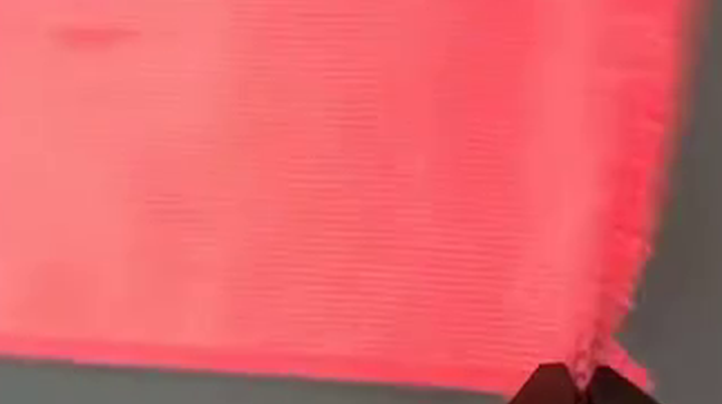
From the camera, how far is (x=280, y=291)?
0.610 ft

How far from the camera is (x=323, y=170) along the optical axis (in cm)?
18.3

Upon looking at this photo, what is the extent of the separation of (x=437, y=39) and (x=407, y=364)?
79 millimetres

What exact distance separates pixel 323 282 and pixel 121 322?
0.053m

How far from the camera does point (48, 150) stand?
0.200 m

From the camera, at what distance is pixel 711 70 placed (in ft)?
0.573

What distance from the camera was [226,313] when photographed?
18.9 centimetres

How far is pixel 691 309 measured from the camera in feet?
0.556

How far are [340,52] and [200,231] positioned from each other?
0.056 m

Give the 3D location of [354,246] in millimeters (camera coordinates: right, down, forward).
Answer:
(-1, 11, 181)

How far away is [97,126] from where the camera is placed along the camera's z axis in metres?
0.197

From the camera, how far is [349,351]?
0.182m

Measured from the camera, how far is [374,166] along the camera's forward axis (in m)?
0.180

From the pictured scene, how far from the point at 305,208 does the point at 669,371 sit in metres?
0.100

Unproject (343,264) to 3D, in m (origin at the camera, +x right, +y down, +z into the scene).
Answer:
(-0.004, 0.016, 0.182)

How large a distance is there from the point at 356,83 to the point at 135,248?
0.069 metres

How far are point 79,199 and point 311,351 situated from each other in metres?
0.069

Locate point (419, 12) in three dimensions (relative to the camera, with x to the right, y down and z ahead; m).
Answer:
(0.015, -0.045, 0.178)
